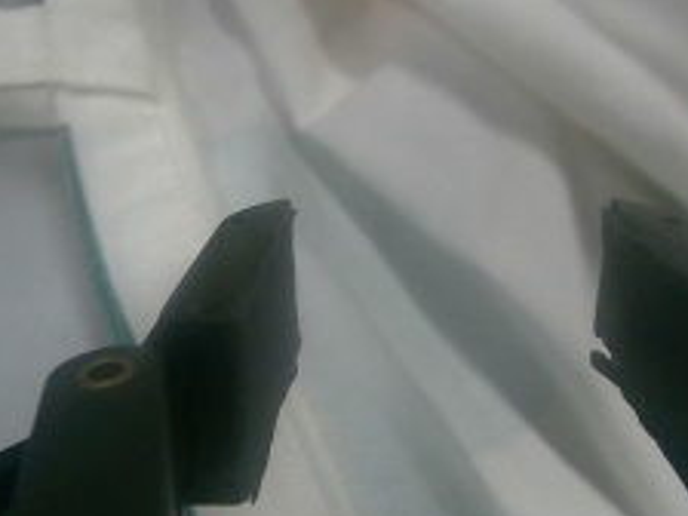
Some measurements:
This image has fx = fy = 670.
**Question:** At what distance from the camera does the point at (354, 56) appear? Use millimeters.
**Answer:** 179mm.

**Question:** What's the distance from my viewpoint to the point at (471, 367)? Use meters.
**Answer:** 0.159m.

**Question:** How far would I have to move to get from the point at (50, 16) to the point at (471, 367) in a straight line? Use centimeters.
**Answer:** 13.5cm.

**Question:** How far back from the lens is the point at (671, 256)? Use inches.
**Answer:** 3.1in.

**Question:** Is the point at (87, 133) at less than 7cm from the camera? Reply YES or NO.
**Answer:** NO.

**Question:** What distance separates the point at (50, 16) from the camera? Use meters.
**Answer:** 0.168m.

